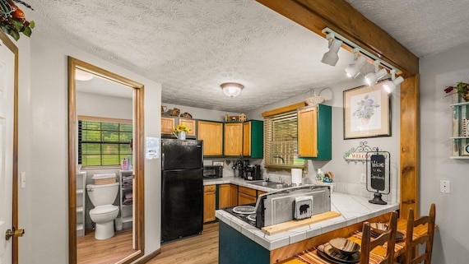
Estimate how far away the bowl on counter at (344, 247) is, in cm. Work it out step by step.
Edge pixels: (331, 239), (358, 252)
True size ≈ 20.4 cm
Size in pixels = √((358 - 331)² + (252 - 239)²) = 30 px
Focal length ≈ 210 px
Distance = focal length · true size / size in pixels = 210 · 20.4 / 30 = 142.8 cm
